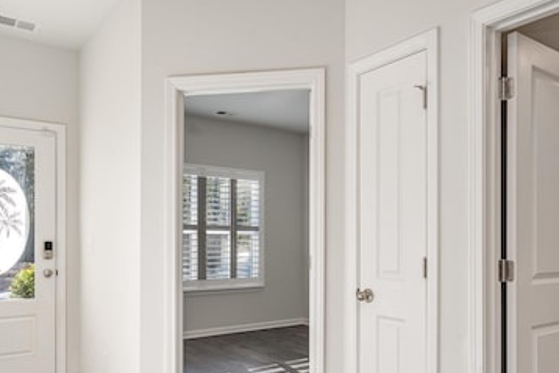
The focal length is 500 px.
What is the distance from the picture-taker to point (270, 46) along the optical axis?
289 cm

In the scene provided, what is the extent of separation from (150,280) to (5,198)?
5.74 ft

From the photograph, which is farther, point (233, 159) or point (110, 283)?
point (233, 159)

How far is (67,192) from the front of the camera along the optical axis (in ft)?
13.5

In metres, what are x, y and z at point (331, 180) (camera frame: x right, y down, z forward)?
(0.28, -0.03, 2.73)

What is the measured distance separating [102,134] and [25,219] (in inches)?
38.7

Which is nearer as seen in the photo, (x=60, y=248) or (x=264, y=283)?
(x=60, y=248)

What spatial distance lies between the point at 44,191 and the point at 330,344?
2.71 metres

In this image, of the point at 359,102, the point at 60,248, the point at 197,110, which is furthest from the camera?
the point at 197,110

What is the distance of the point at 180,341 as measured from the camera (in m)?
2.82

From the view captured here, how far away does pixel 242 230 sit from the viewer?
6.69m

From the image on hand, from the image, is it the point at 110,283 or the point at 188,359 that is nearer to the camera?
the point at 110,283

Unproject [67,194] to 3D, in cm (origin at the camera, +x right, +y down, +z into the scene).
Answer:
(-177, 8, 412)

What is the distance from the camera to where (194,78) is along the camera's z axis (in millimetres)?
2927

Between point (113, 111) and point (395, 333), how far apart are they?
2399mm

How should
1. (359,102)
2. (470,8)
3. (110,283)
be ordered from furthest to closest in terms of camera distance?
(110,283) → (359,102) → (470,8)

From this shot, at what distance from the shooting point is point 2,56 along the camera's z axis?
399 cm

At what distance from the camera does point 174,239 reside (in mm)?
2871

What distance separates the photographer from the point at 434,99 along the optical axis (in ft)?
7.38

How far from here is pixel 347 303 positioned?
2.61m

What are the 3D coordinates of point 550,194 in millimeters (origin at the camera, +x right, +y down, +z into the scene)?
(1198, 42, 2234)

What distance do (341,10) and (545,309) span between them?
183cm

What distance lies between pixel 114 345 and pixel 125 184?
1.10 m
